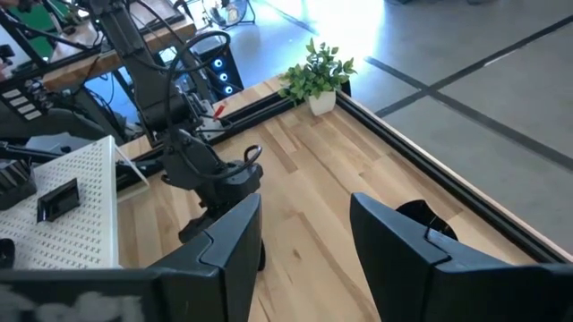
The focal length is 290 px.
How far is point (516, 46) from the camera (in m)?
2.208
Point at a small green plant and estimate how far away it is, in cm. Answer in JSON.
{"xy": [313, 79], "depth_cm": 63.2}
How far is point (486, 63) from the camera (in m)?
2.129
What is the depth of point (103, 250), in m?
0.372
